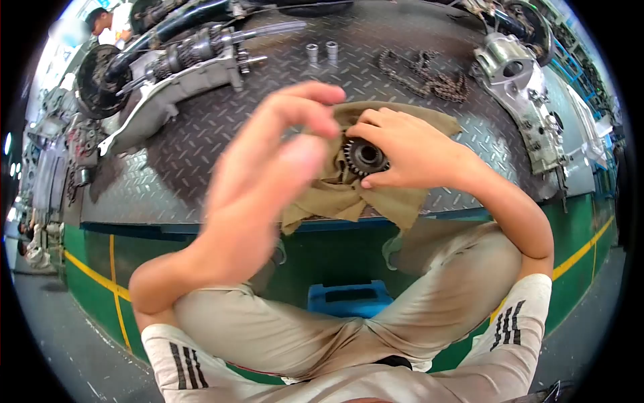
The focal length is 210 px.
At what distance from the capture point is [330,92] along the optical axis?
133 mm

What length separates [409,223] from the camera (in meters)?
0.27

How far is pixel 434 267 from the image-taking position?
0.35 meters

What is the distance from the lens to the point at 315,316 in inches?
17.34

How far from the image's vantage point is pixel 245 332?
28.7 centimetres

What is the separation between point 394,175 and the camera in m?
0.23

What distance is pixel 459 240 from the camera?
0.32 m

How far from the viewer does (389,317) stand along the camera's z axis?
0.43 m

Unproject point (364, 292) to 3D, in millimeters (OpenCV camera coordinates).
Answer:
(183, 367, 747)

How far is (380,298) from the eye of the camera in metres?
0.69

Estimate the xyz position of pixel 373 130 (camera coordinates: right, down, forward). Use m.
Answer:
(0.069, -0.087, 0.241)
